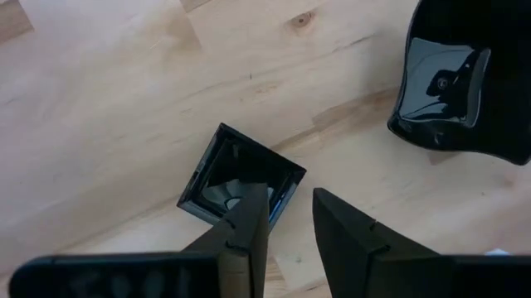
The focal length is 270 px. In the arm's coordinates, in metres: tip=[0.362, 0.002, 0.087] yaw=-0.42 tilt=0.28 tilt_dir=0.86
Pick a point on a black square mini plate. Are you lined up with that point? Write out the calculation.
Black square mini plate: pixel (238, 164)
Spot straight below the gripper: (275, 172)
Gap right in the image ≈ -0.024 m
Gap up in the image ≈ 0.006 m
Image right, in the arm's axes = (cos(yaw), sin(yaw)) = (cos(-0.42), sin(-0.42)) = (0.913, -0.408)
Image up, in the arm's axes = (-sin(yaw), cos(yaw)) = (0.408, 0.913)
Move = gap right · image right + gap up · image up = -0.024 · (0.913, -0.408) + 0.006 · (0.408, 0.913) = (-0.019, 0.015) m
New position = tip + move = (0.362, 0.002) + (-0.019, 0.015) = (0.343, 0.017) m
Distance to move = √((-0.019)² + 0.015²) = 0.024 m
Lined up (within 0.02 m)? 0.024 ≥ 0.02, so no
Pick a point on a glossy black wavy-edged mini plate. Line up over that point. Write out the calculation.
Glossy black wavy-edged mini plate: pixel (461, 112)
Spot straight below the gripper: (275, 172)
Gap right in the image ≈ 0.121 m
Gap up in the image ≈ 0.039 m
Image right, in the arm's axes = (cos(yaw), sin(yaw)) = (cos(-0.42), sin(-0.42)) = (0.913, -0.408)
Image up, in the arm's axes = (-sin(yaw), cos(yaw)) = (0.408, 0.913)
Move = gap right · image right + gap up · image up = 0.121 · (0.913, -0.408) + 0.039 · (0.408, 0.913) = (0.126, -0.014) m
New position = tip + move = (0.362, 0.002) + (0.126, -0.014) = (0.488, -0.012) m
Distance to move = √(0.126² + (-0.014)²) = 0.127 m
Already lined up (within 0.02 m)? 0.127 ≥ 0.02, so no
